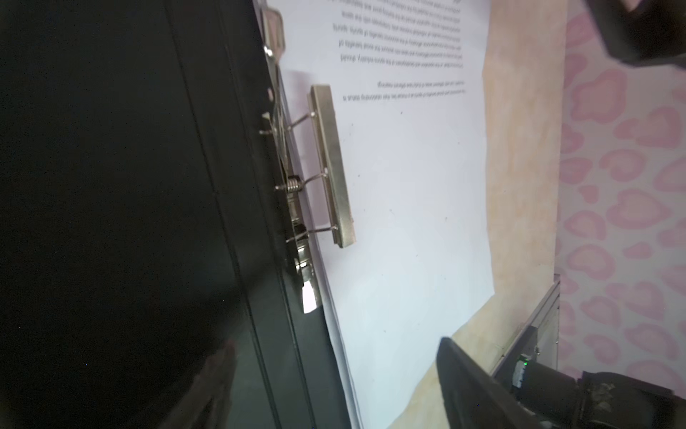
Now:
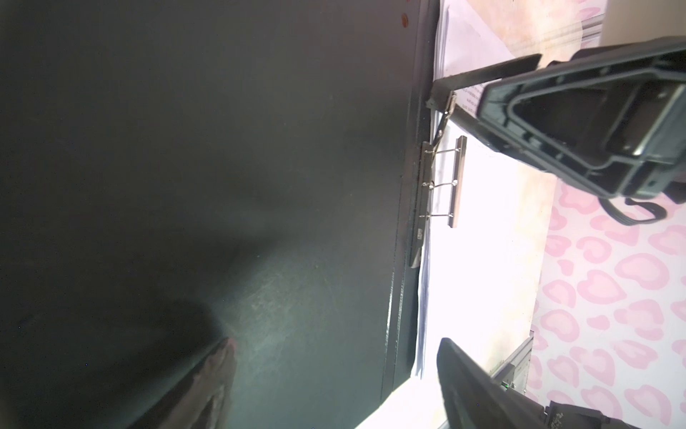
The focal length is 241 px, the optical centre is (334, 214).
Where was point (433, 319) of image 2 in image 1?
[377, 354]
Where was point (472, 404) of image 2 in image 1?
on the gripper
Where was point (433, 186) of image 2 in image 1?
[298, 183]
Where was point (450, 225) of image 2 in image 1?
[339, 244]
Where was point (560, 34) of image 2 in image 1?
out of view
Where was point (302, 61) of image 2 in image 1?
out of view
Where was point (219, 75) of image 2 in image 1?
out of view
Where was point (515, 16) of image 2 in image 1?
out of view
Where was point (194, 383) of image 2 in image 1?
on the gripper
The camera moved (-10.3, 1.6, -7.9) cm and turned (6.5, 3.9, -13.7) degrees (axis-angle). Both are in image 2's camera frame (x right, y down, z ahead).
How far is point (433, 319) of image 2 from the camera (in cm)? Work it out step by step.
Match in image 1: (377, 354)
Lens distortion: small, but non-square pixels can throw off triangulation
Depth by eye ≈ 23.6 cm
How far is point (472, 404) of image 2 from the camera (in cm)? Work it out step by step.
Match in image 1: it moves with the camera, so can't triangulate
Depth by eye ≈ 7.0 cm
